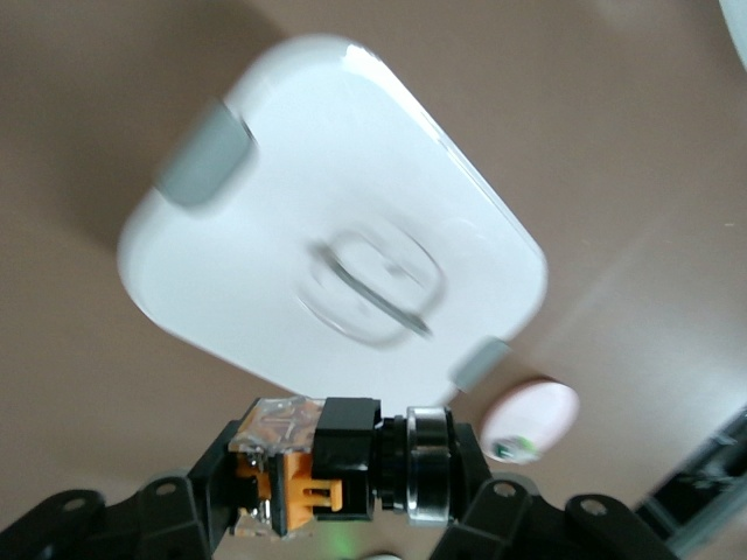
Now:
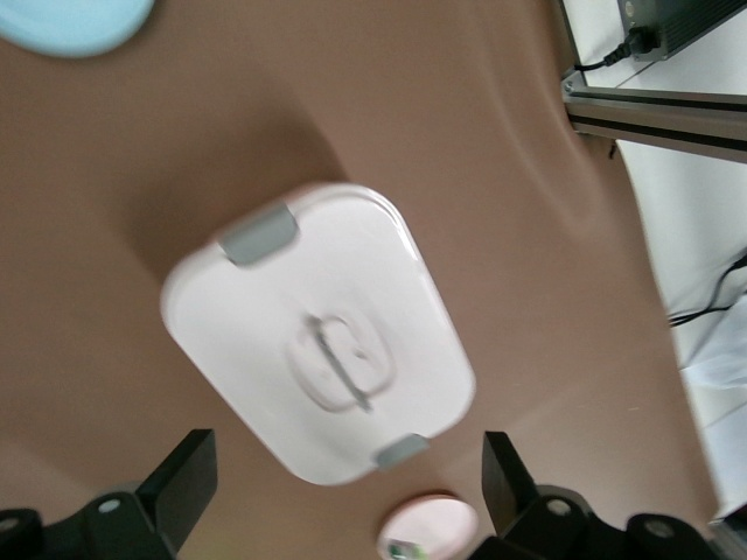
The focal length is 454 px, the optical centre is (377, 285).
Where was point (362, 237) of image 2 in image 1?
[341, 115]
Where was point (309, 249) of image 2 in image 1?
[278, 155]
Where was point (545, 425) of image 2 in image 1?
[629, 276]
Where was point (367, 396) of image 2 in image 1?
[418, 315]
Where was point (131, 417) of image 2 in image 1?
[181, 410]
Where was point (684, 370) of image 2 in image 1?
out of view
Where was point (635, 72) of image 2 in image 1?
out of view
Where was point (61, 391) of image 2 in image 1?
[98, 408]
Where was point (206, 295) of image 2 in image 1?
[174, 262]
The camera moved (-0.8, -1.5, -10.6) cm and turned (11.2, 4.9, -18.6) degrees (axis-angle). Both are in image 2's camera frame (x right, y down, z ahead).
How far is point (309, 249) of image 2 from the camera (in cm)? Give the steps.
Same point in image 1: (278, 155)
Lens distortion: small
With the camera's turn undone = (278, 155) rotated by (-11.2, -4.9, 18.6) degrees = (274, 214)
Disparity in x = 274 − 309 = -35 px
Pixels from centre = 274 − 377 = -103 px
Depth = (focal length × move right − pixels from centre × move ahead) / disparity = (454 × (-0.8) − (-103) × (-10.6)) / (-35) = (-363.2 − 1091.8) / (-35) = -1455 / (-35) = 41.6 cm
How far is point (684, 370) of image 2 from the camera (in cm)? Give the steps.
Same point in image 1: out of view, so can't triangulate
Depth ≈ 86.8 cm
